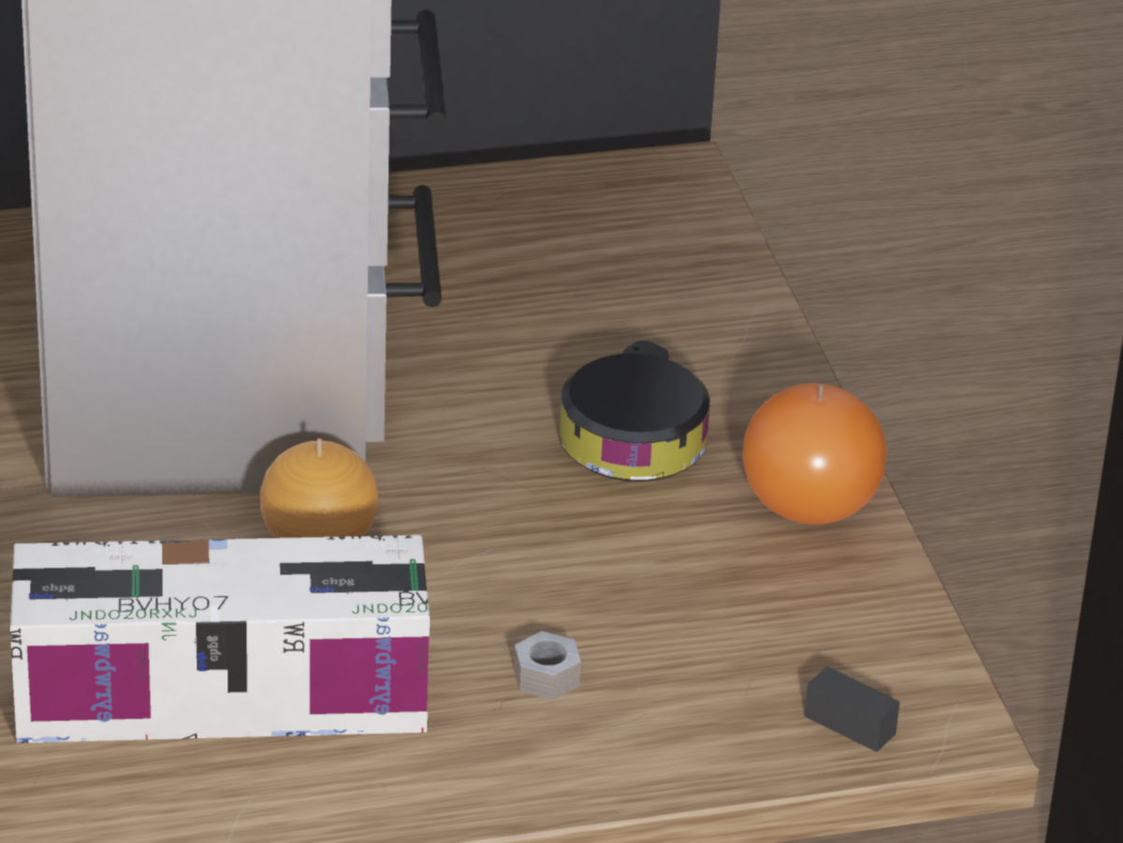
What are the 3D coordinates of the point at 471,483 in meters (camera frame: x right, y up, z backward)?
(-0.051, -0.035, -2.160)

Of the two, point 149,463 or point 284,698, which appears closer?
point 284,698

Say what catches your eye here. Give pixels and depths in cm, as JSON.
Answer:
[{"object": "can", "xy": [634, 417], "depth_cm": 215.8}, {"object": "block", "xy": [852, 708], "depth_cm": 198.3}]

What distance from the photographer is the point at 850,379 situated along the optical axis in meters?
3.540

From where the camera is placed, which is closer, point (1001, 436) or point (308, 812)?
point (308, 812)

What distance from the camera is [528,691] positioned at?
201.3 centimetres

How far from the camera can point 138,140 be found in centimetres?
200.1

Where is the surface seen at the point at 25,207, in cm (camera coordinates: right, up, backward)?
(-34.0, 13.6, -242.3)

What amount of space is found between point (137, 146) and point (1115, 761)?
3.482ft

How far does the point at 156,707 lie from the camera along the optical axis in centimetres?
195.9

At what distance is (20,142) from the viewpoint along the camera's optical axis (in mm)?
2394

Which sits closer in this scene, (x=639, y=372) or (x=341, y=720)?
(x=341, y=720)

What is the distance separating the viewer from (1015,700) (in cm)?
317.8

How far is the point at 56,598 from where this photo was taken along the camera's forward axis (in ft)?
6.365

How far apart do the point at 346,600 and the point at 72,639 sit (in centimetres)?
14.0

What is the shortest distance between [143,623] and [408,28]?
0.440m

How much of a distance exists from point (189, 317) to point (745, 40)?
2031 mm

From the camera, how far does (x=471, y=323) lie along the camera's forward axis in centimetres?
228.8
